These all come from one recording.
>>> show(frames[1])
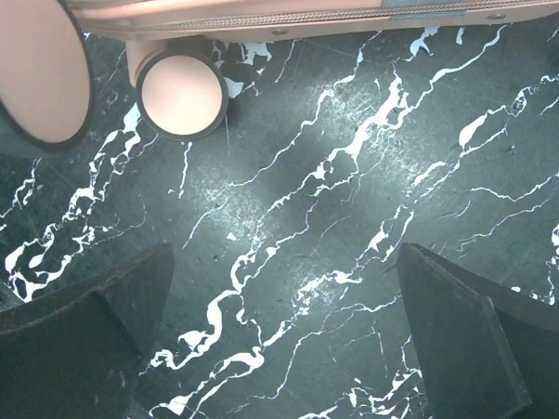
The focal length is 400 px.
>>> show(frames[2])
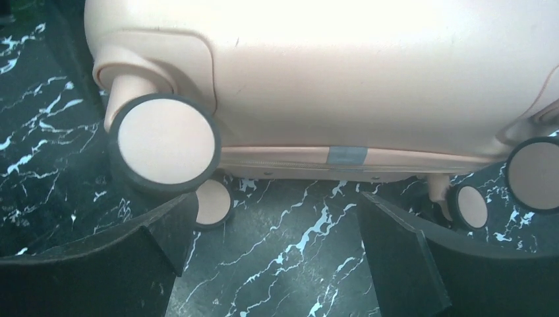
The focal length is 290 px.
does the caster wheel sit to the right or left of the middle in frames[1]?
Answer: left
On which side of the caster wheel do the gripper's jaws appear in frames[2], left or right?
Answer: left
